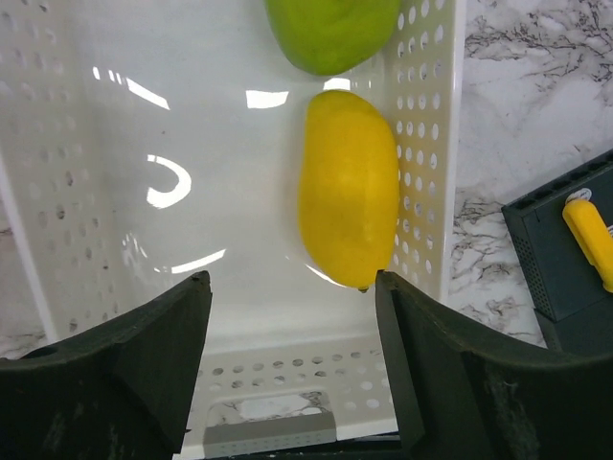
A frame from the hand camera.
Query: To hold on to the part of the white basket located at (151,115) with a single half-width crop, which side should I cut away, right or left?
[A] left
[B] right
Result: B
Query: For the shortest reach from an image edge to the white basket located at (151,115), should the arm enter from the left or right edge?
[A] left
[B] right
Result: A
